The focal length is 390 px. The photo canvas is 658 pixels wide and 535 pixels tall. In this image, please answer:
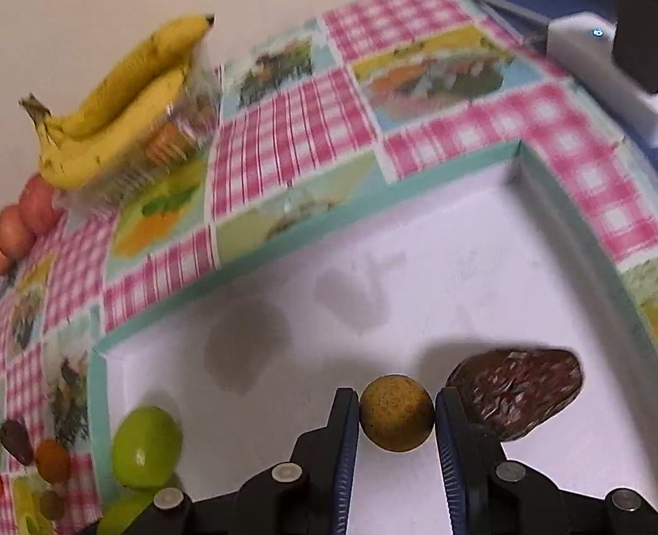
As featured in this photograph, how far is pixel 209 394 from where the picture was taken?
0.204m

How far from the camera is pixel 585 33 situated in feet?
0.614

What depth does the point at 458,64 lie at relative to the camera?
242 millimetres

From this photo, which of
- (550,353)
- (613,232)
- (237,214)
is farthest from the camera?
(237,214)

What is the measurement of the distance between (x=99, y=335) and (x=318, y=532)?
0.924 ft

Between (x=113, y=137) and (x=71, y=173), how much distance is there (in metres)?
0.055

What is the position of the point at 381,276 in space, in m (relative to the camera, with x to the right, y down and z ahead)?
(0.026, 0.004, 0.192)

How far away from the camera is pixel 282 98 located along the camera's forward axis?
1.018 feet

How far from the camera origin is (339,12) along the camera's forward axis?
1.135 ft

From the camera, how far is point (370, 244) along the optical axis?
203 mm

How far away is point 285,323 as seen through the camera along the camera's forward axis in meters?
0.203

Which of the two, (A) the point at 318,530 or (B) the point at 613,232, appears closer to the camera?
(A) the point at 318,530

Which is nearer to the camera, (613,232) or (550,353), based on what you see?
(550,353)

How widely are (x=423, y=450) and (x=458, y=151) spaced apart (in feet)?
0.519

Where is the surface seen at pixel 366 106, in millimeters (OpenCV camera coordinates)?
(22, -110, 247)

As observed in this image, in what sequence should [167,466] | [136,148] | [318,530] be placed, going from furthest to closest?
[136,148], [167,466], [318,530]

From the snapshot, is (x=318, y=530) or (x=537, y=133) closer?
(x=318, y=530)

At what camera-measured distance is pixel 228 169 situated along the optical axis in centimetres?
27.8

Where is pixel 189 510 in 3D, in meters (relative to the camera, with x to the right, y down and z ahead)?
(-0.031, 0.048, 0.065)

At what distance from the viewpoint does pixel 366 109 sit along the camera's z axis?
24.5 cm

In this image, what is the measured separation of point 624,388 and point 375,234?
143 millimetres

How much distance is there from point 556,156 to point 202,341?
9.00 inches

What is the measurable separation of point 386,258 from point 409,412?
0.324 feet
